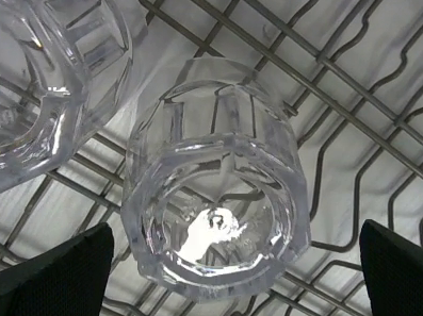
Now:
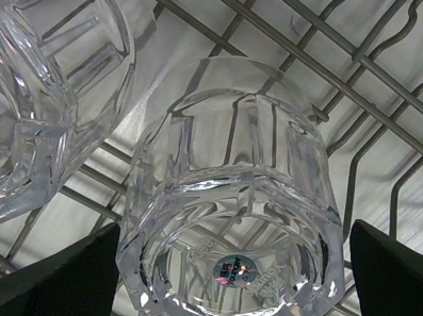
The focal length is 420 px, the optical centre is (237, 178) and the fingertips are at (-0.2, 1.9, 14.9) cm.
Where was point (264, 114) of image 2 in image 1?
[243, 100]
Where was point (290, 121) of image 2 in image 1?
[266, 109]
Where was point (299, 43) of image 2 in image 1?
[271, 47]
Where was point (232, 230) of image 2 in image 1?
[217, 192]
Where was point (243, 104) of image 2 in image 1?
[224, 92]
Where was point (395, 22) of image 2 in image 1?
[351, 30]
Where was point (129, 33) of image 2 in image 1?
[128, 33]
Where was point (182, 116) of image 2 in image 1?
[172, 102]
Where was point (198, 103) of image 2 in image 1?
[186, 93]
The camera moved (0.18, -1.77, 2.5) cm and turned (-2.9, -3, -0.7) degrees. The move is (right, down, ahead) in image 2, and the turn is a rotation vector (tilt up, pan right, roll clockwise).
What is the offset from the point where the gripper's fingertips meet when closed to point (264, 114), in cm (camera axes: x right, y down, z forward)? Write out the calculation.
Same point in image 1: (243, 100)
Lens distortion: small
Corrected for the turn = (243, 100) rotated by (2.9, 3, 0.7) degrees = (266, 78)
Parallax in y = 78 - 114 = -36 px
Pixels from centre = 78 - 178 = -100 px
Depth = (focal length * move down - pixels from centre * move ahead) / parallax = (420 * (-1.77) - (-100) * 2.5) / (-36) = (-743.4 - (-250)) / (-36) = -493.4 / (-36) = 13.7 cm
Right of the camera = (x - centre x) * depth / focal length = (264 - 237) * 13.7 / 420 = 0.9 cm
Down from the camera = (y - centre y) * depth / focal length = (114 - 178) * 13.7 / 420 = -2.1 cm
Offset = (right, down, depth) - fingertips = (0.9, -2.1, 13.7) - (-0.2, 1.9, 14.9) = (1.1, -4.0, -1.2) cm
Between the fingers? no
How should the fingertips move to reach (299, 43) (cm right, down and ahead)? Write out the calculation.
Same point in image 1: (271, 47)
Lens distortion: small
Corrected for the turn = (271, 47) rotated by (2.9, 3, 0.7) degrees = (296, 23)
Parallax in y = 23 - 43 = -20 px
Pixels from centre = 23 - 178 = -155 px
Depth = (focal length * move down - pixels from centre * move ahead) / parallax = (420 * (-1.77) - (-155) * 2.5) / (-20) = (-743.4 - (-387.5)) / (-20) = -355.9 / (-20) = 17.8 cm
Right of the camera = (x - centre x) * depth / focal length = (299 - 237) * 17.8 / 420 = 2.6 cm
Down from the camera = (y - centre y) * depth / focal length = (43 - 178) * 17.8 / 420 = -5.7 cm
Offset = (right, down, depth) - fingertips = (2.6, -5.7, 17.8) - (-0.2, 1.9, 14.9) = (2.8, -7.6, 2.9) cm
Between the fingers? no
